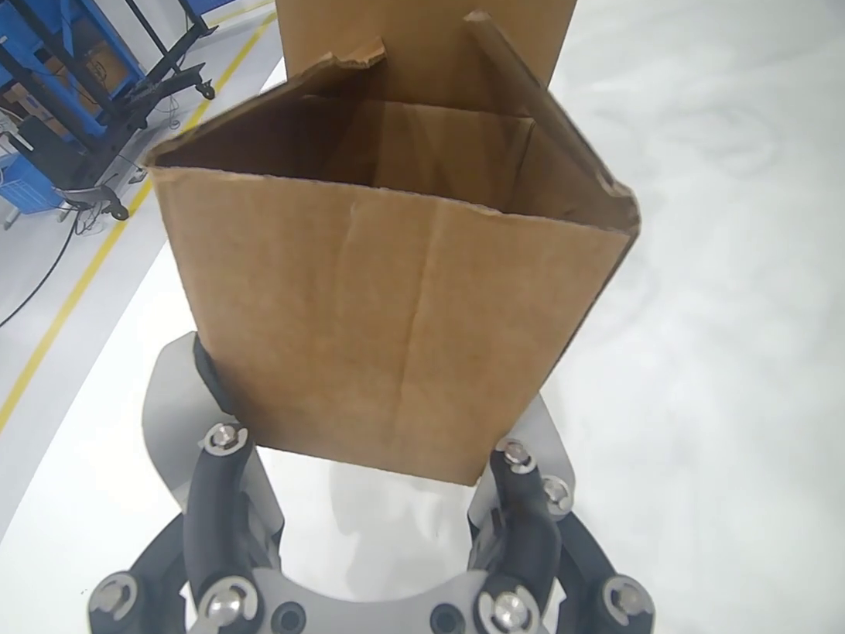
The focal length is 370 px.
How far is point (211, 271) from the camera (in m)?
0.070
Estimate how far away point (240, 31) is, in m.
2.623
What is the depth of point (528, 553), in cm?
6.7
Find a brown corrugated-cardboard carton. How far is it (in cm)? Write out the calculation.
Location: (395, 238)
Edge pixels: (162, 214), (637, 214)
Span in the image = 637 − 162 = 475 px
Physical span ≈ 7.6 cm
Distance = focal length × physical span ÷ span in the image = 370 × 7.6 ÷ 475 = 5.9 cm
